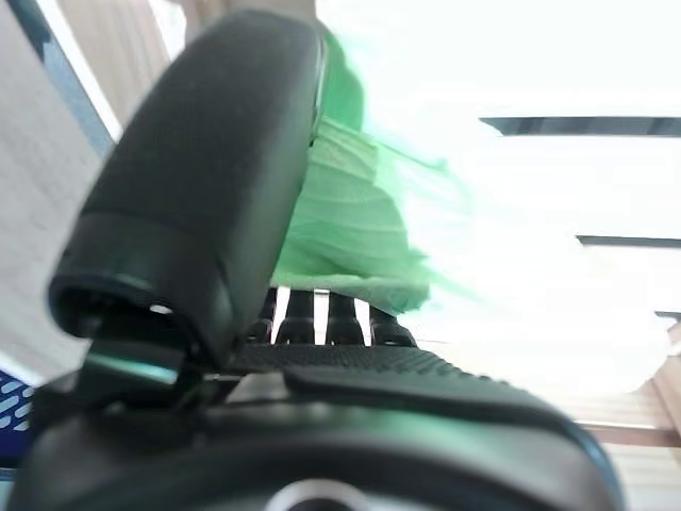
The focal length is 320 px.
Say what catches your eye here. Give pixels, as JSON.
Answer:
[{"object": "green leaves", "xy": [351, 229]}]

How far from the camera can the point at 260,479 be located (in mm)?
43

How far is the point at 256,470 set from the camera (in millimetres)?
43
